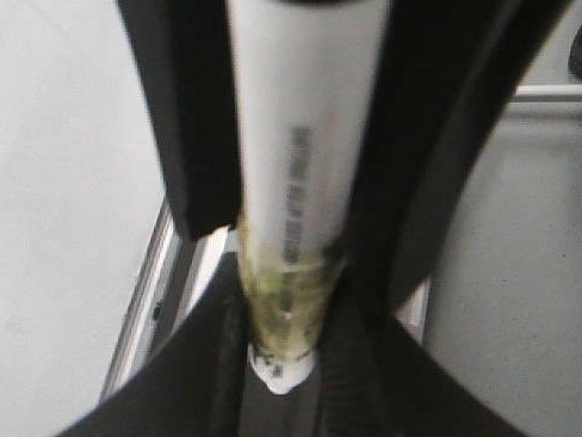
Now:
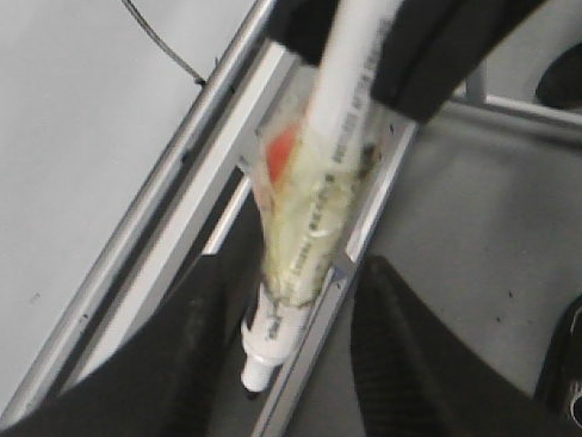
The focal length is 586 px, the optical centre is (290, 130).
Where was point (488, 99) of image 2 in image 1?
[519, 91]
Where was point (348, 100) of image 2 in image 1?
moved
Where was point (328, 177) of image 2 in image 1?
moved
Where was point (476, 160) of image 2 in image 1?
[525, 159]
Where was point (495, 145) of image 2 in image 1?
[541, 137]
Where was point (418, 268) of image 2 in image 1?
[494, 294]
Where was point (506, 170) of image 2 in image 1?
[560, 162]
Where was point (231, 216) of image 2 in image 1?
hidden
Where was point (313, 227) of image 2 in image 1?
moved
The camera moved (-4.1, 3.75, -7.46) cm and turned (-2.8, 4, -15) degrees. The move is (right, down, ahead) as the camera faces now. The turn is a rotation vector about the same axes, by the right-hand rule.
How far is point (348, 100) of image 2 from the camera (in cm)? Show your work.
Same point in image 1: it moved, so can't triangulate
Depth ≈ 9.9 cm
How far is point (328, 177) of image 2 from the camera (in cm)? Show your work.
Same point in image 1: it moved, so can't triangulate
Depth ≈ 10.8 cm
